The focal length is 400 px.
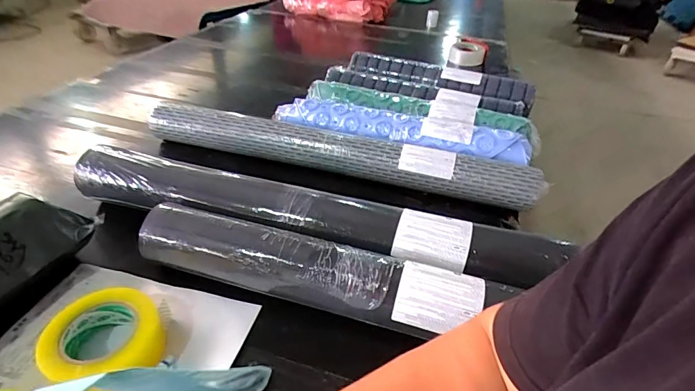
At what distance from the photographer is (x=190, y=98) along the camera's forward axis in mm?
1053

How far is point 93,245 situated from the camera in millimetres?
639

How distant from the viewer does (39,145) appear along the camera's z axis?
85.6 cm

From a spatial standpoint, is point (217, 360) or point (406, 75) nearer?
point (217, 360)

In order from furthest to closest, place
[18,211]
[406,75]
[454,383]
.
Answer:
[406,75] → [18,211] → [454,383]

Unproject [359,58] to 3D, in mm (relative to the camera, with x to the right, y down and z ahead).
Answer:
(34, -380, 1101)

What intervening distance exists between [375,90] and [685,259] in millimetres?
835

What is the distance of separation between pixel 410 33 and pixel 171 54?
1.045m

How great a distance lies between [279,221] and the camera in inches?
23.40

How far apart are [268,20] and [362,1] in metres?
0.463

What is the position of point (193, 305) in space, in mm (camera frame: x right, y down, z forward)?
(-211, 150, 542)

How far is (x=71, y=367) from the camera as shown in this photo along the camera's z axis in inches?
16.58

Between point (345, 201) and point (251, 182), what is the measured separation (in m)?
0.157

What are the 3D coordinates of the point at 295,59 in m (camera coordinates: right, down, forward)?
(-0.182, -0.475, 1.384)

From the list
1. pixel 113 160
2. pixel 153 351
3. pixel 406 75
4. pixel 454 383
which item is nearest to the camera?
pixel 454 383

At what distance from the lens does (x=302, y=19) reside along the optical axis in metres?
1.842

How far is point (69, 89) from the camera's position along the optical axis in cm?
107.1

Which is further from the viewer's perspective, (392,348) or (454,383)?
(392,348)

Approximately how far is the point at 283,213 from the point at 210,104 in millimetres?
609

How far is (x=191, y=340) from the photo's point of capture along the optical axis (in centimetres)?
50.6

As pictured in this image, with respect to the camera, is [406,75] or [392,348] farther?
[406,75]

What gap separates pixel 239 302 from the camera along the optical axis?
55.6 centimetres

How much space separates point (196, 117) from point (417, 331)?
612 mm
